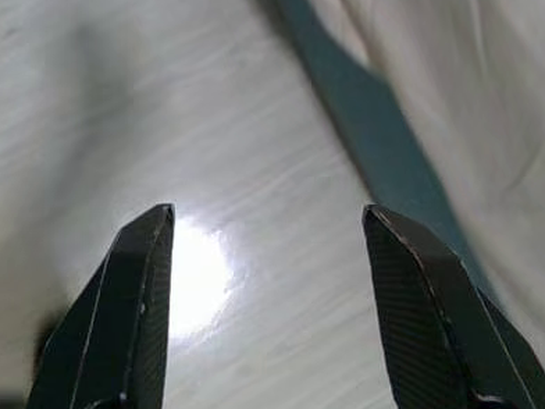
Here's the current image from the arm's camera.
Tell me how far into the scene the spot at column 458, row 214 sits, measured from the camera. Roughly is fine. about 46 cm
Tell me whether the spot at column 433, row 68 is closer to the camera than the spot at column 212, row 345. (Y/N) Y
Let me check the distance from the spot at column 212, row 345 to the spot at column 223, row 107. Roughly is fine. about 29 cm
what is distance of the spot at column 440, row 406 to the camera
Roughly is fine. about 8 cm
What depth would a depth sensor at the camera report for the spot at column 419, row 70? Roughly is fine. about 40 cm
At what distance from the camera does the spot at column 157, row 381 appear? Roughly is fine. about 9 cm
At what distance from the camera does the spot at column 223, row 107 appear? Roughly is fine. about 70 cm
